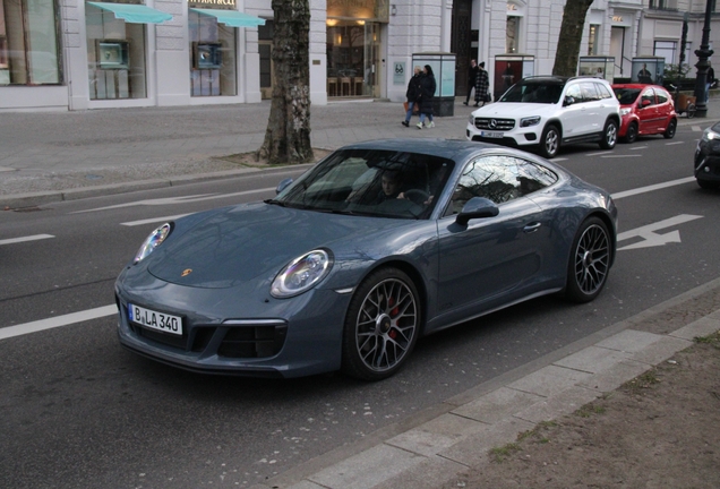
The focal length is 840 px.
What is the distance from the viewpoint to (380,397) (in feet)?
16.6

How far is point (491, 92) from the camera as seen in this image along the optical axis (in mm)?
39031

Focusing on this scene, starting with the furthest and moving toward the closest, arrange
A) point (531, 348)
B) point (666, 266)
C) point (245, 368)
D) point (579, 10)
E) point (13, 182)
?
point (579, 10), point (13, 182), point (666, 266), point (531, 348), point (245, 368)

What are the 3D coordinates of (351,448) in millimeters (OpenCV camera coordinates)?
(-42, 1018, 4172)

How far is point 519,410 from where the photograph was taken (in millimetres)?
4492

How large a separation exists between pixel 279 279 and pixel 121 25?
77.3ft

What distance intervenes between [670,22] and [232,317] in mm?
56921

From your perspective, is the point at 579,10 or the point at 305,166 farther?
the point at 579,10

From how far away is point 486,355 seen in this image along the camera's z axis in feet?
19.3

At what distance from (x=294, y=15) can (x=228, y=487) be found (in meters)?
13.6

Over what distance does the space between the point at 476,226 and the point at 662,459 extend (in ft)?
7.69

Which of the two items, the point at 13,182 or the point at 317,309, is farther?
the point at 13,182

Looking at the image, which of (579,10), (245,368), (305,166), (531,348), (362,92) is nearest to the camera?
(245,368)

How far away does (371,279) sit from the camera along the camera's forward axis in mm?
5059

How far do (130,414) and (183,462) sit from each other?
0.71 meters

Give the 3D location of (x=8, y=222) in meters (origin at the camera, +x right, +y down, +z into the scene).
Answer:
(-4.72, -0.30, 11.25)

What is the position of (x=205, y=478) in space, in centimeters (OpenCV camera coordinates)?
(-73, 111, 397)

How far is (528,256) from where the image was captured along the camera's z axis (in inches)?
250

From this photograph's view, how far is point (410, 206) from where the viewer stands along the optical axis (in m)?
5.79

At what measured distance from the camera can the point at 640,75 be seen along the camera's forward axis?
118 feet

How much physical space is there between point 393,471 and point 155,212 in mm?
8599

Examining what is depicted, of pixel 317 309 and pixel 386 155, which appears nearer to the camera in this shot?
pixel 317 309

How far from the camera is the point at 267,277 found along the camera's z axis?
4.86m
